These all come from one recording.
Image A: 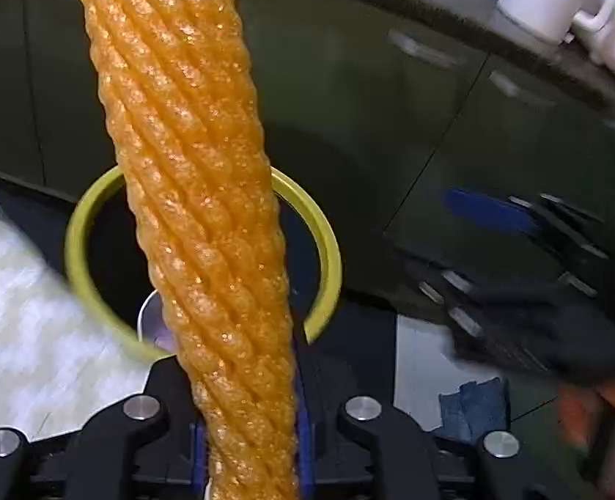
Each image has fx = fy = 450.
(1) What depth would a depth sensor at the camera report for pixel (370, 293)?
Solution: 1187 mm
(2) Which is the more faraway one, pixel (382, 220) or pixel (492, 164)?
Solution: pixel (382, 220)
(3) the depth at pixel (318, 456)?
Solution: 74 mm
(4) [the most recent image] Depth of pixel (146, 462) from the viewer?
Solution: 68 mm
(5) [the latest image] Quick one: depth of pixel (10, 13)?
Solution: 640 mm
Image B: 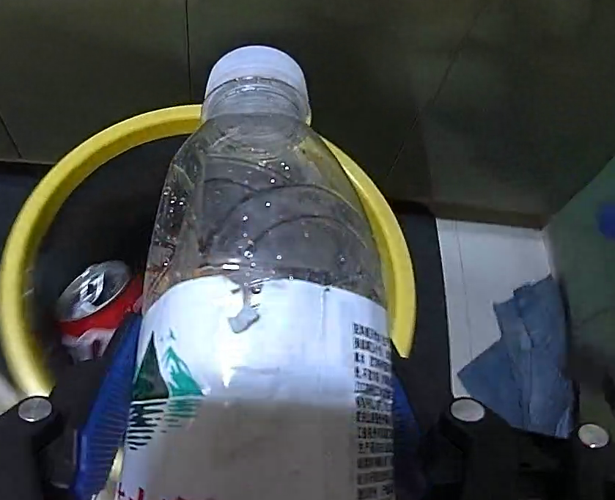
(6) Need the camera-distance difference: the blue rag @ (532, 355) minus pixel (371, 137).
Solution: 143 mm
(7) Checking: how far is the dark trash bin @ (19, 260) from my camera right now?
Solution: 217 mm
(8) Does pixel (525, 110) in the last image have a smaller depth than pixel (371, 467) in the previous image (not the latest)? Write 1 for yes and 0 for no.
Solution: 0
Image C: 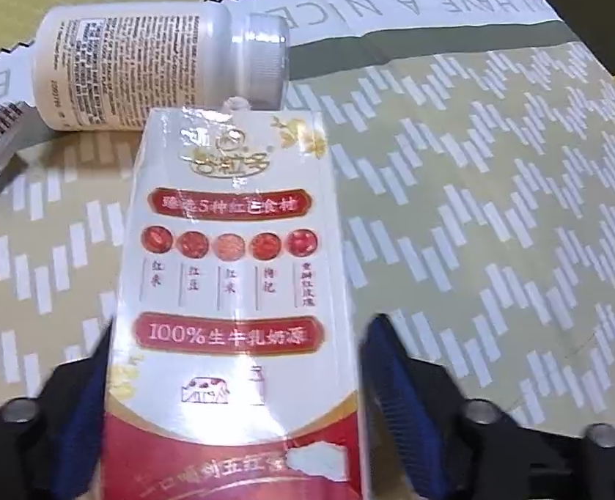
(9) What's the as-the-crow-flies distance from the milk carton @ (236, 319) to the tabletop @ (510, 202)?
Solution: 131 mm
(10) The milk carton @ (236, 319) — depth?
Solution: 98 mm
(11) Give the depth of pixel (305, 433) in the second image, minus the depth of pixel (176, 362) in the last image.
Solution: -25 mm
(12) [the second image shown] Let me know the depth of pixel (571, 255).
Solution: 1009 mm
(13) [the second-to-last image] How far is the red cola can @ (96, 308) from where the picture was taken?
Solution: 248 mm
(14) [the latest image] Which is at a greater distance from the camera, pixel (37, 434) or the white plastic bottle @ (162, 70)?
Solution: the white plastic bottle @ (162, 70)
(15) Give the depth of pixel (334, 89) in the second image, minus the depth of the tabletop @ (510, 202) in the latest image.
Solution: 533 mm
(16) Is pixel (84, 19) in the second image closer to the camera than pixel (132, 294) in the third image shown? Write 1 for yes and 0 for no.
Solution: 0
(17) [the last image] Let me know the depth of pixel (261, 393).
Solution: 91 mm
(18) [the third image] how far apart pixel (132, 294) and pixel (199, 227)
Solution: 23 mm
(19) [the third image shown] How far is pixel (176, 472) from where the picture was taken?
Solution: 79 mm
